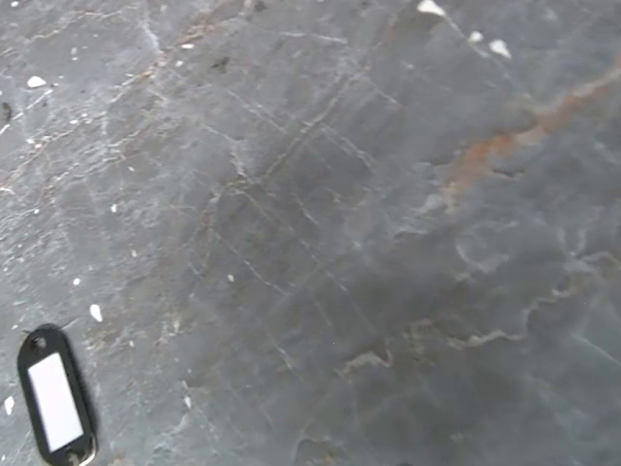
**Question:** camera to the spot at pixel (206, 187) distance pls
No need to be exact.
**Answer:** about 18 cm

**Question:** The spot at pixel (359, 140) — depth? No need to be exact.
**Answer:** about 17 cm

**Question:** Estimate the camera's range to the spot at pixel (418, 313). No need to be exact.
**Answer:** about 16 cm

